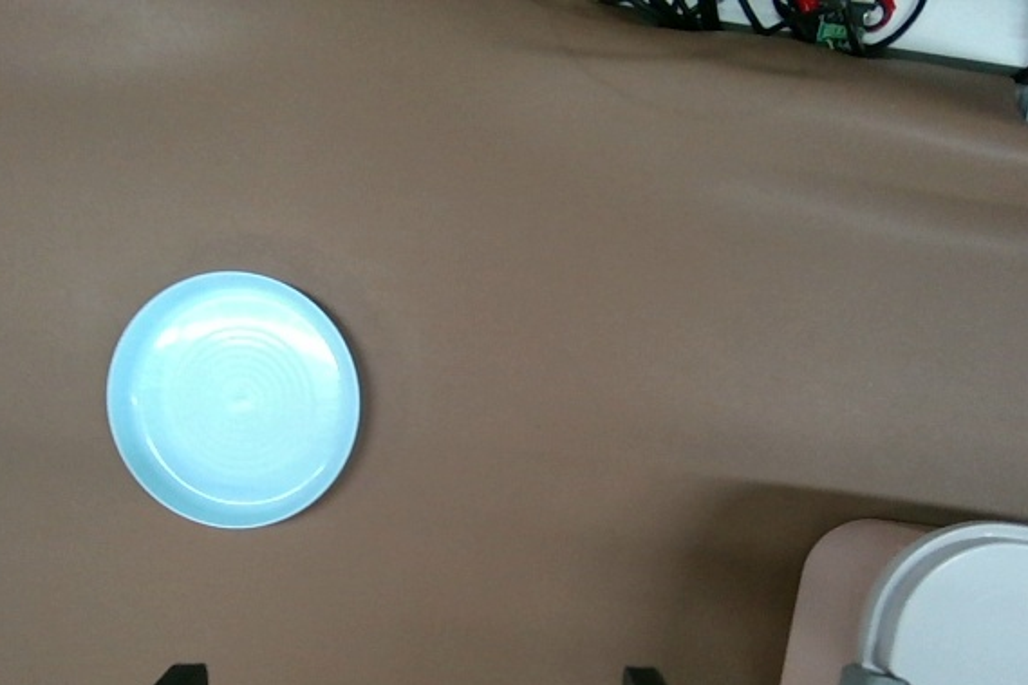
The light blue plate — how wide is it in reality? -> Approximately 18.3 centimeters
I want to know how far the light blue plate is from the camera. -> Approximately 51.4 centimeters
